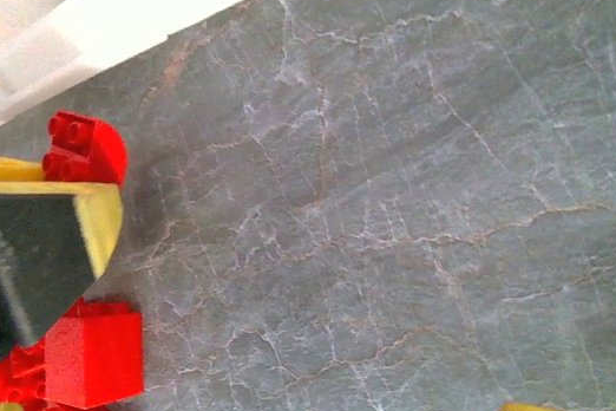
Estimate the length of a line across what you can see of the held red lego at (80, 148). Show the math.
True span: about 3.3 cm
Edges: (50, 145), (126, 153)
Span in pixels = sqrt((126 - 50)^2 + (153 - 145)^2) = 76 px
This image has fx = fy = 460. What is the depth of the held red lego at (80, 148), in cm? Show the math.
Depth = focal length * true span / span in pixels = 460 * 3.3 / 76 = 20.0 cm
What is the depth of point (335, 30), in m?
0.162
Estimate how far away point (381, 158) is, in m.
0.151
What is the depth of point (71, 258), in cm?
16.9
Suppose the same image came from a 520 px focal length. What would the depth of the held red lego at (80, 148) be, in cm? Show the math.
Depth = focal length * true span / span in pixels = 520 * 3.3 / 76 = 22.6 cm
